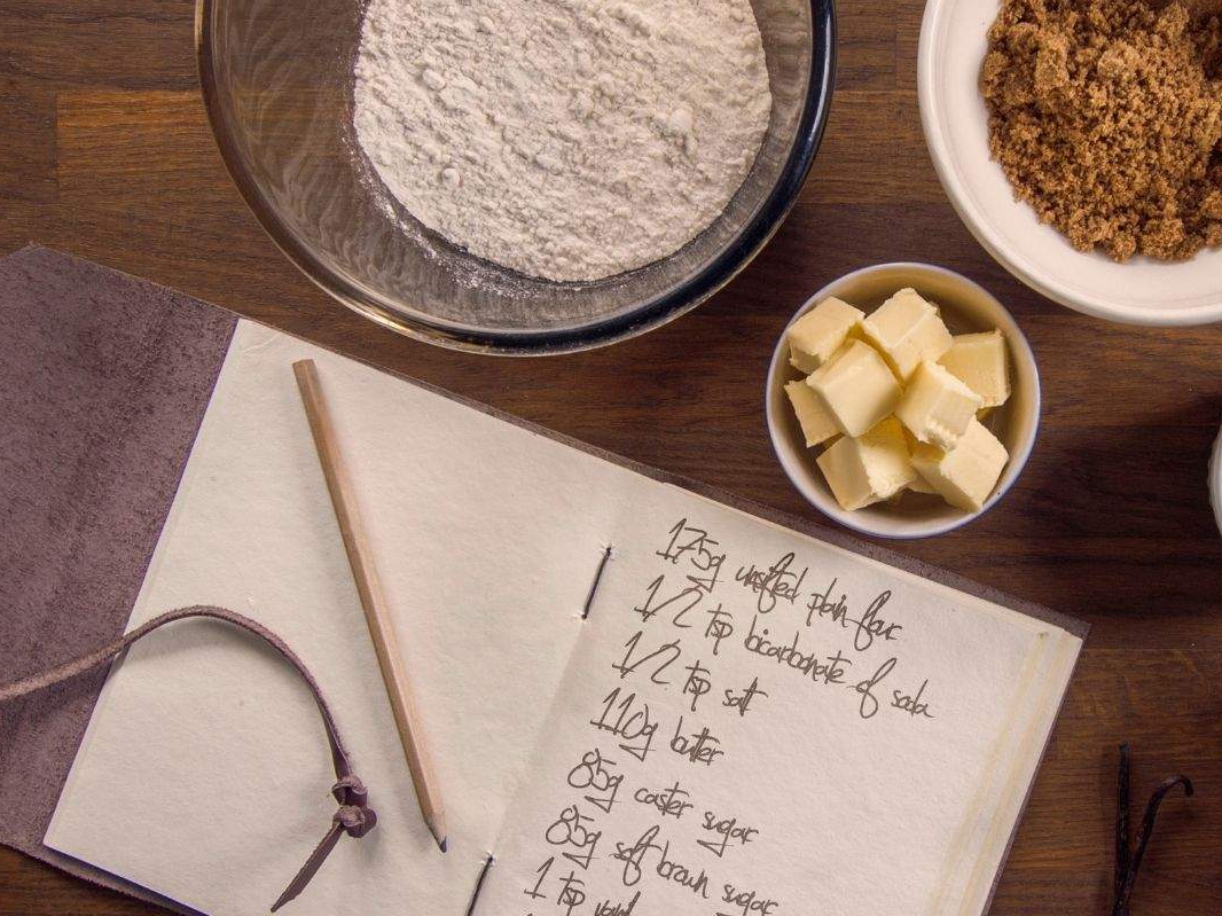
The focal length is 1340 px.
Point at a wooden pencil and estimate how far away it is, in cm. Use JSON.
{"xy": [369, 597], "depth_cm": 44.6}
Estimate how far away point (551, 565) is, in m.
0.451
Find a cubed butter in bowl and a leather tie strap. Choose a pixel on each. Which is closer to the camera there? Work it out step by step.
Cubed butter in bowl: at (902, 400), depth ≈ 38.3 cm
Leather tie strap: at (22, 686), depth ≈ 44.9 cm
Comparison: 38.3 < 44.9
Closer to the camera: cubed butter in bowl
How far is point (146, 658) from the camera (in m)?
0.461
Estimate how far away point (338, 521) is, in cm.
45.0
